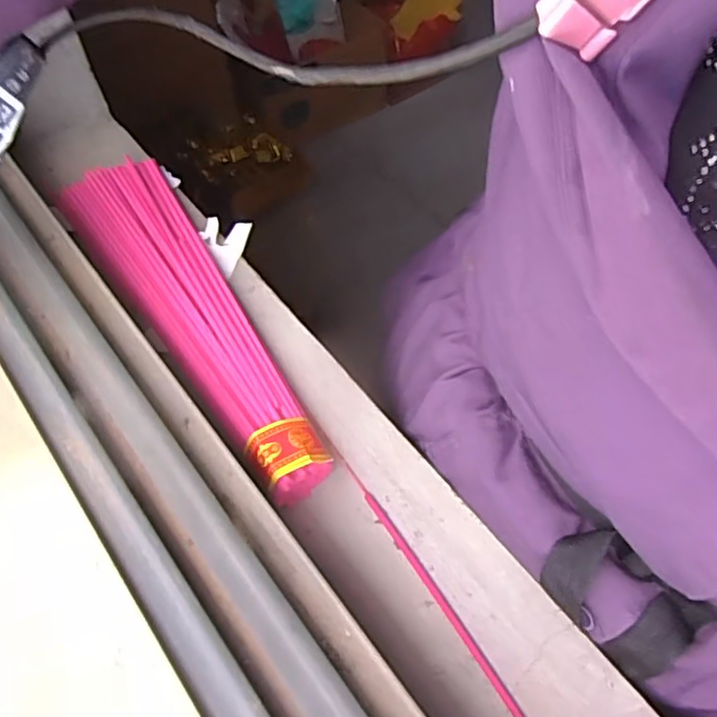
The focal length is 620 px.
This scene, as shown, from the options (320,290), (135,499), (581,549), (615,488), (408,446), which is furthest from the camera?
(320,290)

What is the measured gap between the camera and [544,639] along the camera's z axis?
0.308m

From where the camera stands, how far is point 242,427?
342 millimetres

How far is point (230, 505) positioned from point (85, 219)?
257 millimetres

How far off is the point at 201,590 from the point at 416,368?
178 mm

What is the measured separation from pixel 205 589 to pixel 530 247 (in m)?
0.217

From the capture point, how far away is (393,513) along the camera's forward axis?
13.57 inches

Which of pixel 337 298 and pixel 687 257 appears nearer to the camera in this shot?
pixel 687 257

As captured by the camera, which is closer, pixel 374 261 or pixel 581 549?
pixel 581 549

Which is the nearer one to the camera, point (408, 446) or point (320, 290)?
point (408, 446)

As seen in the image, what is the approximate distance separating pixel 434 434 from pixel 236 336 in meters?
0.140

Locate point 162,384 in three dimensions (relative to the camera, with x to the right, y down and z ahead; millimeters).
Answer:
(-114, 15, 357)

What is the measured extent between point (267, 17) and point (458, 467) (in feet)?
5.745

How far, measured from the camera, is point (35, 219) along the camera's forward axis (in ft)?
1.373

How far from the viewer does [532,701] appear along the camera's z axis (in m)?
0.294

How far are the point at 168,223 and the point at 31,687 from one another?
30.4 centimetres

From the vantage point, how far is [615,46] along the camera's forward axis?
15.1cm

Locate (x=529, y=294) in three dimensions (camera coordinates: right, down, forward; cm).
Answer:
(6.4, -2.4, 23.1)

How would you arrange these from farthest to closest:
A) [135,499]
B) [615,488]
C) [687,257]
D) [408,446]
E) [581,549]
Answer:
[408,446]
[135,499]
[581,549]
[615,488]
[687,257]

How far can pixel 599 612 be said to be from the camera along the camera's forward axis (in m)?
0.294

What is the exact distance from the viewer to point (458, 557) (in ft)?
1.089

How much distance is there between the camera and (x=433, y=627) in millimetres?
312

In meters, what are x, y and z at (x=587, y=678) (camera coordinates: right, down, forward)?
(0.111, 0.155, 0.299)
